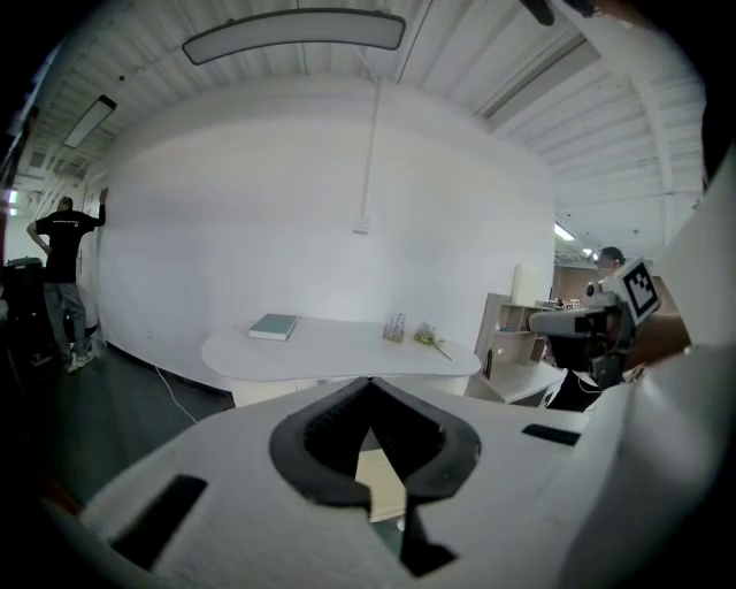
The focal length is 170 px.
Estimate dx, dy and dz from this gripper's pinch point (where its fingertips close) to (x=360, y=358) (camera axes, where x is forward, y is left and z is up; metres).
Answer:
(0.514, 0.036, -0.187)

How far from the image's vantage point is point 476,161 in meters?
1.032

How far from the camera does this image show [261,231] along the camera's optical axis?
0.909m

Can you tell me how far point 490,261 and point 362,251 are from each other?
38.73 inches

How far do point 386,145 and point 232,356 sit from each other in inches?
55.05

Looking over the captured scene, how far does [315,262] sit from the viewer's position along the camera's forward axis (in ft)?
3.220

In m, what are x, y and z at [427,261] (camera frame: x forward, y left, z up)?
(1.081, -0.383, 0.210)

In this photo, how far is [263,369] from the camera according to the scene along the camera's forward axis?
45.9cm

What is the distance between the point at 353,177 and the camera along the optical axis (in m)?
0.938

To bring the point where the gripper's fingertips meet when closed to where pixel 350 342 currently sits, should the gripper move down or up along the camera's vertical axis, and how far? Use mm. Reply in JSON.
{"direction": "down", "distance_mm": 161}

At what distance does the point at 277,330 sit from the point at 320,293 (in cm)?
36.6

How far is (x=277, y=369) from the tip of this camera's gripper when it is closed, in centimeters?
49.7

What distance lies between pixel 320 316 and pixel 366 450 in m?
0.736

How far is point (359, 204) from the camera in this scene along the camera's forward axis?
968 mm

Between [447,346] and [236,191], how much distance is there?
5.055 ft

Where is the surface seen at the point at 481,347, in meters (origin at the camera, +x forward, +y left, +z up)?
(1.232, -0.919, -0.439)

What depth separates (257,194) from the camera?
87.0 centimetres

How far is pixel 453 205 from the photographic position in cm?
105.2

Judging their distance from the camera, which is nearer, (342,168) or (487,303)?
(342,168)

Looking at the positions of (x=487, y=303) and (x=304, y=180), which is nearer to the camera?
(x=304, y=180)

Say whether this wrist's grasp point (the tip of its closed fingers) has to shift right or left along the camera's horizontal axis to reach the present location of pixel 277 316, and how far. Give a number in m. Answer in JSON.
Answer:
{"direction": "left", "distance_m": 0.491}

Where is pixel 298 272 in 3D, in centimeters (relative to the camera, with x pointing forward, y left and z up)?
(97.5, 40.9, 13.0)

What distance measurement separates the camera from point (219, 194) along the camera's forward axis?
825mm

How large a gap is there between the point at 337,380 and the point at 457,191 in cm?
134.1

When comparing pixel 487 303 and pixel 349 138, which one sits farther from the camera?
pixel 487 303
